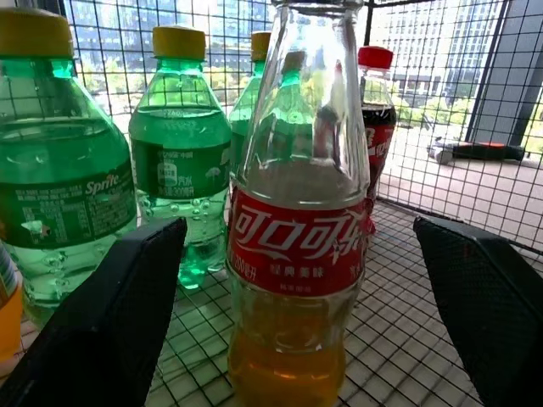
Relative to the camera, pixel (439,388) sits at a depth of 162 millimetres.
The distance between the lens and pixel (273,74) is 107 millimetres.
The camera is separated from pixel (400,375) by 170 millimetres.
